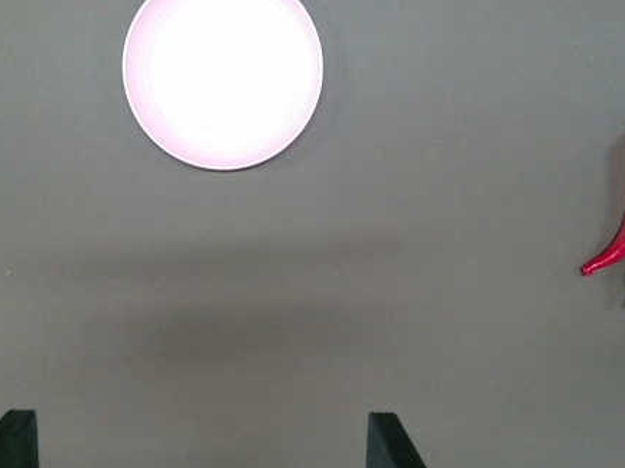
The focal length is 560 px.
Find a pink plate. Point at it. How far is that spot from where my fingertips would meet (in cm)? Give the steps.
Where the fingertips would meet: at (204, 424), depth ≈ 16.4 cm
Pink plate: at (224, 48), depth ≈ 56.0 cm
Forward = object depth - fingertip depth = 56.0 - 16.4 = 39.6 cm
Right of the fingertips ≈ -0.5 cm
Down from the fingertips ≈ -22.7 cm
Total distance = sqrt(forward^2 + right^2 + down^2) = sqrt(39.6^2 + (-0.5)^2 + (-22.7)^2) = 45.6 cm
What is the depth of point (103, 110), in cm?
57.6
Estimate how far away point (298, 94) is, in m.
0.56
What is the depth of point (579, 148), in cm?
58.5
